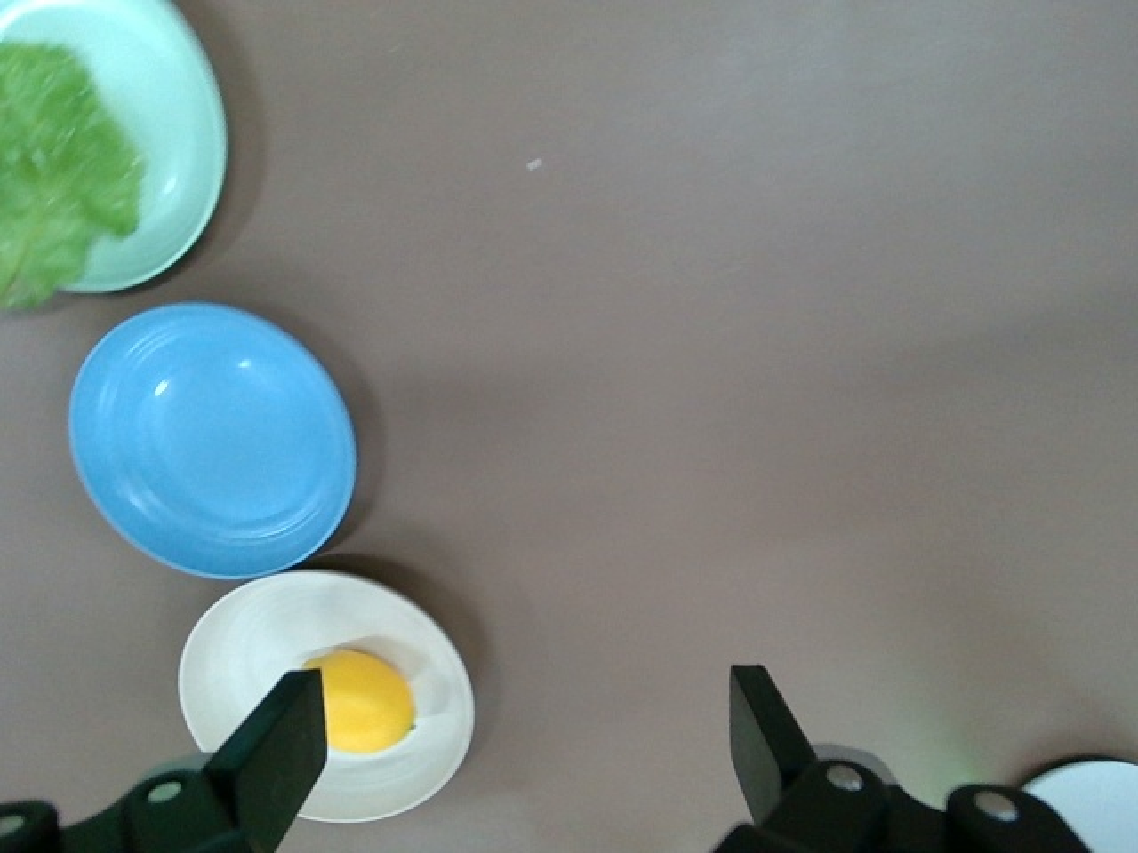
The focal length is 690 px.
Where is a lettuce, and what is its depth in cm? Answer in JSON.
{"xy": [68, 160], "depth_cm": 42.6}
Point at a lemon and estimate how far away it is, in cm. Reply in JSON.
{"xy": [368, 702], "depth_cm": 48.2}
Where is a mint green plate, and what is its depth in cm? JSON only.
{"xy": [144, 57], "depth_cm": 42.2}
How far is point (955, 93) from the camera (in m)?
0.412
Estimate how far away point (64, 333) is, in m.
0.480
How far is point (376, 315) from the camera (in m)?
0.466
